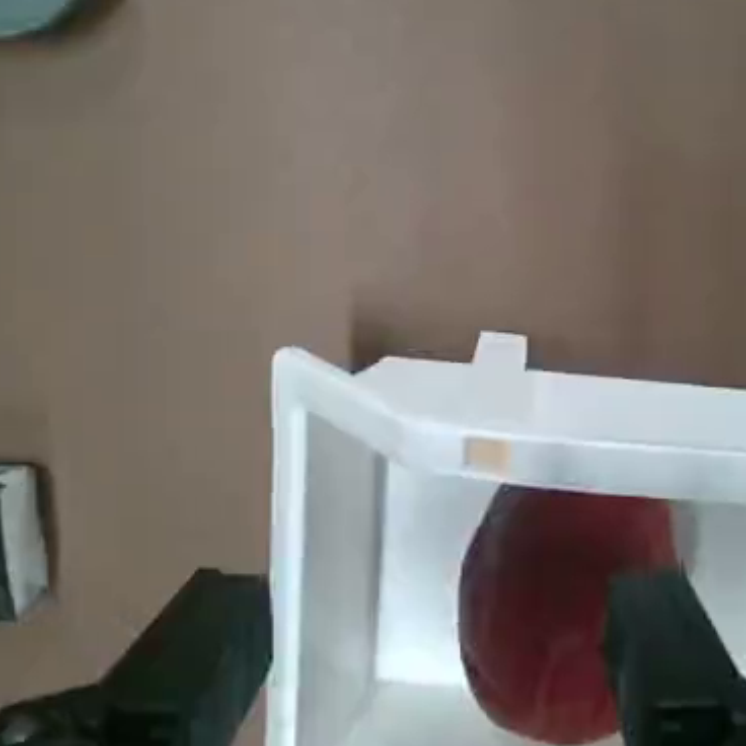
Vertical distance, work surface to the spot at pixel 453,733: 2 cm
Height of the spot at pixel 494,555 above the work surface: 4 cm
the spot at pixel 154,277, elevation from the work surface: 0 cm
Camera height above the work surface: 27 cm
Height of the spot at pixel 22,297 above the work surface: 0 cm
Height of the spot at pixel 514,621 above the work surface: 6 cm
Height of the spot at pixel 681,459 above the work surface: 11 cm
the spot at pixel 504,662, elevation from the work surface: 6 cm
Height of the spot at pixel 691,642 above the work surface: 17 cm
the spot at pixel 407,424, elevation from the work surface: 11 cm
